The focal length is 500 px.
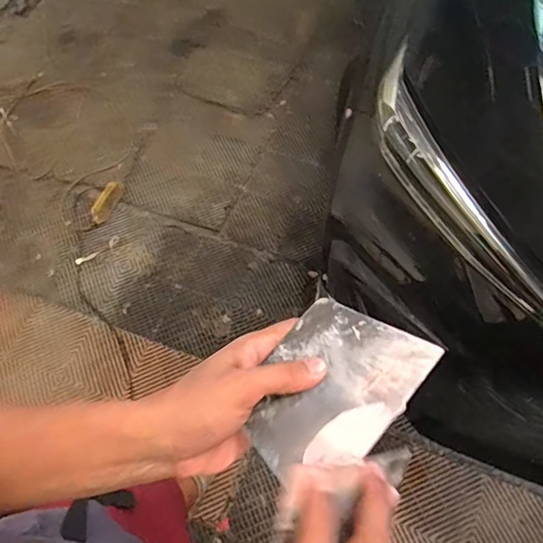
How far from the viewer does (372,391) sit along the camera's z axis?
353 mm

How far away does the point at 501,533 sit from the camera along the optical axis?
128.9cm

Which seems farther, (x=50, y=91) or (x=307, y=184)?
(x=50, y=91)

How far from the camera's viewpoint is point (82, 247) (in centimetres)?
168.8

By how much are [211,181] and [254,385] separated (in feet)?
5.104

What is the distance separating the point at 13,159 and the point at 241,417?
6.235 ft

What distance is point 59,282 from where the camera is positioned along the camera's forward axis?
1.639m

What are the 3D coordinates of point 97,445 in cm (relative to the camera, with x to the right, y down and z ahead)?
(-11.7, 11.6, 33.6)

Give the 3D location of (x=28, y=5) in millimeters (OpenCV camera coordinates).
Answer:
(-1127, -1235, 2323)

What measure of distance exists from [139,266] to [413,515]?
1.108 m

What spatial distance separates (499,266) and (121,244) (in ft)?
4.073

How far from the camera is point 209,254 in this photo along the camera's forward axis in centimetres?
170.3

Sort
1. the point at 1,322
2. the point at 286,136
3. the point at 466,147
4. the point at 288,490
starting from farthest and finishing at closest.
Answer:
1. the point at 286,136
2. the point at 1,322
3. the point at 466,147
4. the point at 288,490

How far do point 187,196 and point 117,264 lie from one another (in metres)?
0.349

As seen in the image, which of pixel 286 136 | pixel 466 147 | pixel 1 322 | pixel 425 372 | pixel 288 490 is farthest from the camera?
pixel 286 136

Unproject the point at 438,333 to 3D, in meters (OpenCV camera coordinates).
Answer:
(0.302, 0.111, 0.903)

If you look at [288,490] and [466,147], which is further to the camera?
[466,147]

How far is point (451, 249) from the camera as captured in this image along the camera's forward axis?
0.866 metres

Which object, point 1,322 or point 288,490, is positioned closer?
point 288,490

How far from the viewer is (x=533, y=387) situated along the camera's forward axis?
0.842 metres

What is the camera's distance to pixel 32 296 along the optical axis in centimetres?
163.0

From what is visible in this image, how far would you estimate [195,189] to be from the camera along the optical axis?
5.935 ft

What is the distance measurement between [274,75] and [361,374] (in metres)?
1.884
